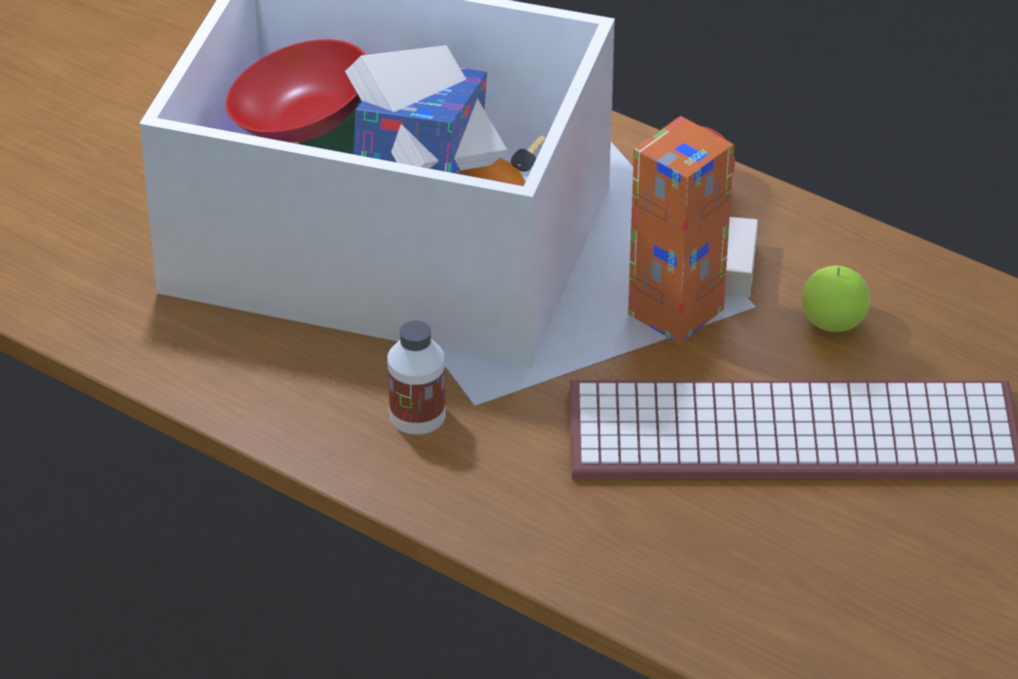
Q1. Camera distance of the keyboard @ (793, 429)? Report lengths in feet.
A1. 9.8 feet.

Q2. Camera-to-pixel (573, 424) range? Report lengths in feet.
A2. 9.8 feet or so.

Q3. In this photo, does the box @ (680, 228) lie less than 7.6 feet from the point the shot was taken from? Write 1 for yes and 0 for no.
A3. 0

